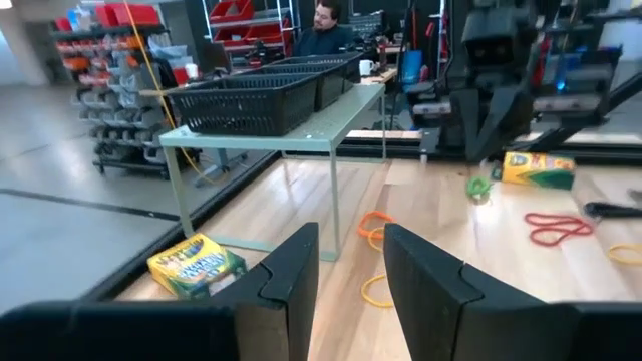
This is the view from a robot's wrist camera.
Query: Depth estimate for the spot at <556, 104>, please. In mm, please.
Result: 295 millimeters.
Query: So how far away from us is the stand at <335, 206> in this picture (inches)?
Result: 14.6 inches.
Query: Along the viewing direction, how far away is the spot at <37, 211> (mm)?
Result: 2486 millimeters.
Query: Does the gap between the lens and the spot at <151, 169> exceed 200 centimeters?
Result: Yes.
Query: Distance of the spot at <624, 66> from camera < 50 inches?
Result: No.
